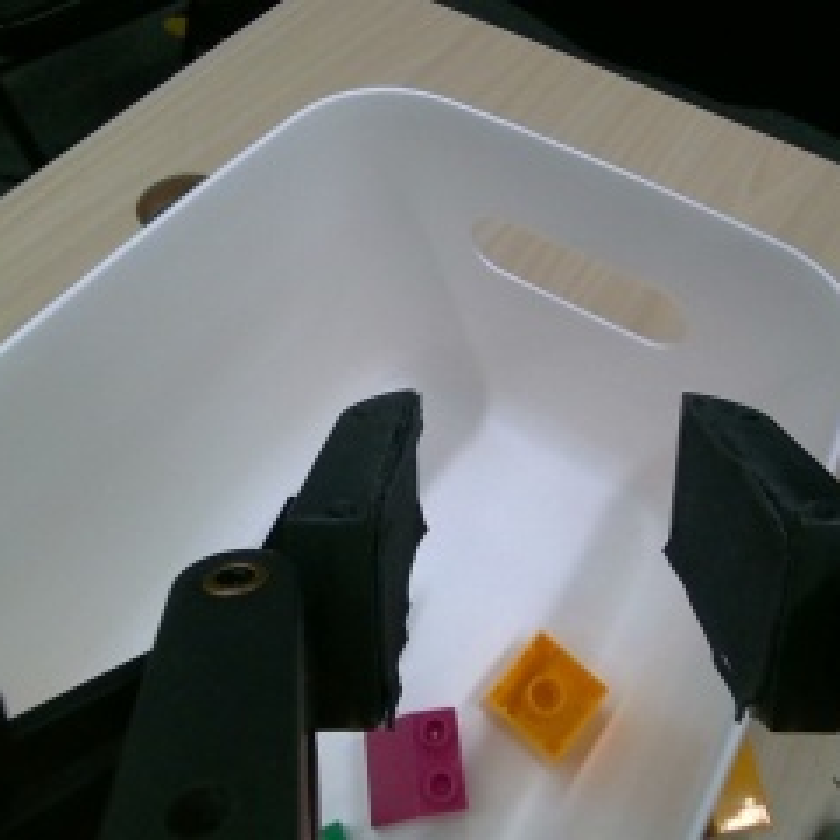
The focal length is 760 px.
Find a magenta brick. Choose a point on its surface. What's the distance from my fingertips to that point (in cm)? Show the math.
Where the fingertips would meet: pixel (551, 470), depth ≈ 11.4 cm
Magenta brick: pixel (418, 775), depth ≈ 24.1 cm
Ahead = object depth - fingertip depth = 24.1 - 11.4 = 12.7 cm
Right of the fingertips ≈ -3.1 cm
Down from the fingertips ≈ 10.6 cm
Straight-line distance = √(ahead² + right² + down²) = √(12.7² + (-3.1)² + 10.6²) = 16.8 cm
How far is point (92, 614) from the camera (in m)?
0.251
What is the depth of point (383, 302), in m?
0.307
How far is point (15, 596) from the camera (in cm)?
21.6
